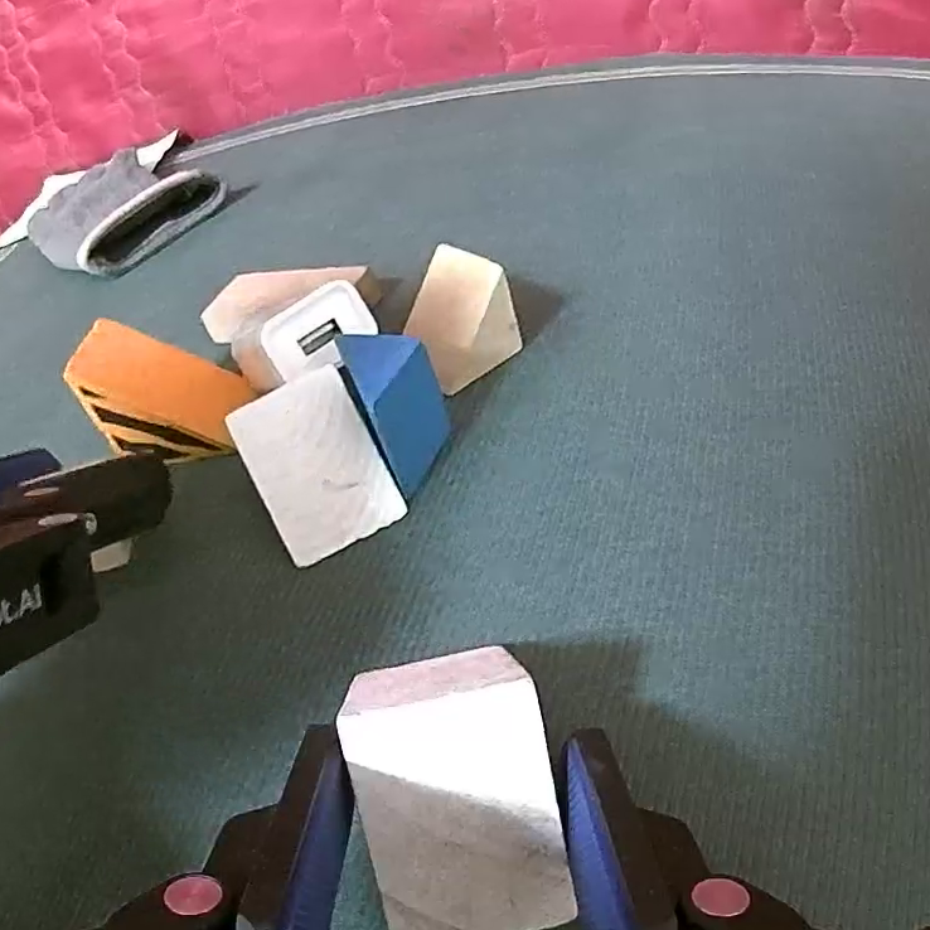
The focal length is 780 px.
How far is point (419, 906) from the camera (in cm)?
11.2
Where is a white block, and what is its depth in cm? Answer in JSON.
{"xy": [445, 741], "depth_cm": 11.0}
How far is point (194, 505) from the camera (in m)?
0.209
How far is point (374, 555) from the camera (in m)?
0.180
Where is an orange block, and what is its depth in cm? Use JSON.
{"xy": [150, 395], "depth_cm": 21.2}
